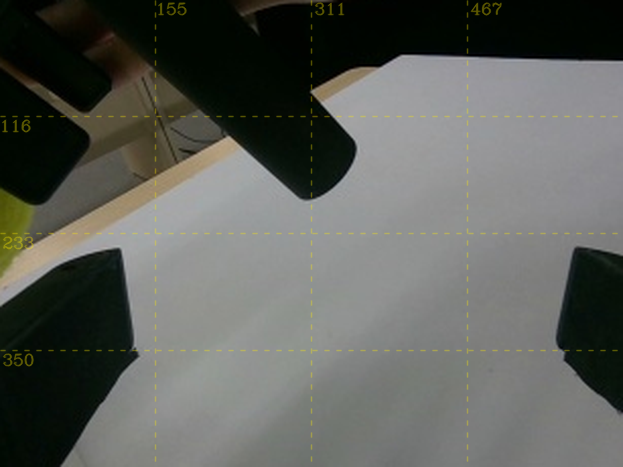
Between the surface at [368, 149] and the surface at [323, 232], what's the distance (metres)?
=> Best guess: 0.144 meters.
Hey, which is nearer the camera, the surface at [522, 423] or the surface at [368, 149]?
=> The closer one is the surface at [522, 423].
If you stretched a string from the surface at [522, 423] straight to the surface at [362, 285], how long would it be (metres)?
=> Straight line: 0.124 meters.
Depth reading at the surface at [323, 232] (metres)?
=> Close to 0.352 meters.
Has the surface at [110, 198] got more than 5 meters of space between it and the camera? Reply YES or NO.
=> NO
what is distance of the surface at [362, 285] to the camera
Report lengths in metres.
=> Close to 0.295 meters.
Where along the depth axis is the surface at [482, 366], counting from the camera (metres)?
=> It's about 0.230 meters away.
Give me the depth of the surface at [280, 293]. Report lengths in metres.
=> About 0.304 meters.
